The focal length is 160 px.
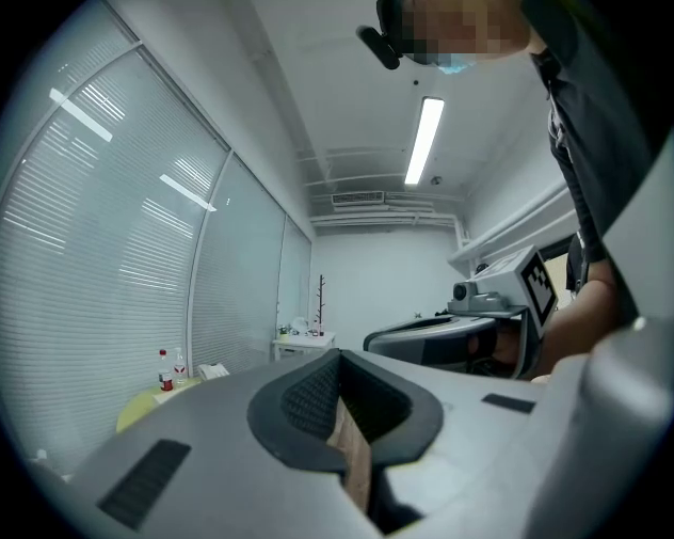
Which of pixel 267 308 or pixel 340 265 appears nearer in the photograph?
pixel 267 308

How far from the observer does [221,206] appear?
103.6cm

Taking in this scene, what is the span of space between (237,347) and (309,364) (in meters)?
1.487

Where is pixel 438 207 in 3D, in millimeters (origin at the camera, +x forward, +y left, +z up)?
(2847, -2079, 1272)

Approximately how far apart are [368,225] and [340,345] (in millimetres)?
2461

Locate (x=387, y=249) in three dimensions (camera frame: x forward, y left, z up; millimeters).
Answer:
(3132, -1017, 410)

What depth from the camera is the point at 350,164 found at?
2.467 metres

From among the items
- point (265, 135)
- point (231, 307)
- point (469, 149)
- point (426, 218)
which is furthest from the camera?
point (426, 218)

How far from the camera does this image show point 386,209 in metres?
2.759

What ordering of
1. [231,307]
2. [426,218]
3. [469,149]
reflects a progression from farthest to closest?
[426,218] > [469,149] > [231,307]

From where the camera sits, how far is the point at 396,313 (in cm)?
281.1

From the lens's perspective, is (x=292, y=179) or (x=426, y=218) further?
(x=426, y=218)

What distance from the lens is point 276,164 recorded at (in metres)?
1.758

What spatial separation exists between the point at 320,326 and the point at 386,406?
2.284 m

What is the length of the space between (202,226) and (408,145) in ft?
9.118

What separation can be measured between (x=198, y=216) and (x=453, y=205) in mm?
4048

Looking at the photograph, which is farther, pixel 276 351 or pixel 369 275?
pixel 369 275

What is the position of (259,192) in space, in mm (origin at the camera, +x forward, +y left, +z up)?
(1502, 811, 807)

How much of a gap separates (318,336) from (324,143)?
2.796m

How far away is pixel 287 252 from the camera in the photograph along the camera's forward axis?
2.149 m

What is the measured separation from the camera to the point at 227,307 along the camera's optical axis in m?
1.106

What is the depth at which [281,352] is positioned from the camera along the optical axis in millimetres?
1722

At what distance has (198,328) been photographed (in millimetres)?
832
